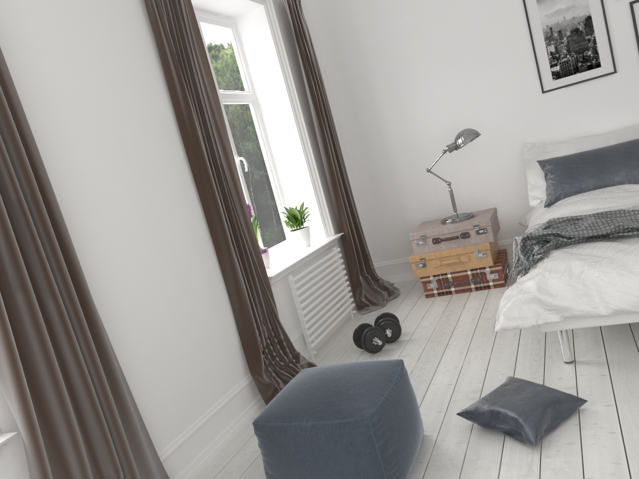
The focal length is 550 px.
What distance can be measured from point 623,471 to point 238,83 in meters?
3.70

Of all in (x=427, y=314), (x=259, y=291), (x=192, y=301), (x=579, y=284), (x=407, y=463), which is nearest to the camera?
(x=407, y=463)

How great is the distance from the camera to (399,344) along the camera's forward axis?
366 cm

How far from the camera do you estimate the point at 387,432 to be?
6.66 ft

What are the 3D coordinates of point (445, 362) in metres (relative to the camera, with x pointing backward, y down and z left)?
(-3.18, 0.71, -0.73)

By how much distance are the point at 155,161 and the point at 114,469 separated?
1.49 meters

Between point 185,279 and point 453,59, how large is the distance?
3.14 m

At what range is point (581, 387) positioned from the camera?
251cm

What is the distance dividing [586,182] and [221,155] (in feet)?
8.38

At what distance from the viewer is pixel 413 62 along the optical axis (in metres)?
4.85

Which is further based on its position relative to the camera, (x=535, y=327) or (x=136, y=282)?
(x=535, y=327)

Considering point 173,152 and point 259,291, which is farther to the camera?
point 259,291

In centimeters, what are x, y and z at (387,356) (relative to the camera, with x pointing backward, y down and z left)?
(-351, 74, -43)

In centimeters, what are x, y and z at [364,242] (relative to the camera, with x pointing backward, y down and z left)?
(-488, 2, -39)

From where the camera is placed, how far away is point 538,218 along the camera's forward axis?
393 cm

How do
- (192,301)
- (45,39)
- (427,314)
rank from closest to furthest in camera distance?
(45,39) → (192,301) → (427,314)

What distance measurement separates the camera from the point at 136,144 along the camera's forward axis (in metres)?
2.74

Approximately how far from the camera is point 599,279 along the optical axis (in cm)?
253

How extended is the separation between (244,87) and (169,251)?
2.16m

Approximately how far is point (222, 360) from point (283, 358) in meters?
0.42

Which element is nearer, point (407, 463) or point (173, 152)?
point (407, 463)

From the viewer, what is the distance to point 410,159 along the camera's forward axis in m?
5.06

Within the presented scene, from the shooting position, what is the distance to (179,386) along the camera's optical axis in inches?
106
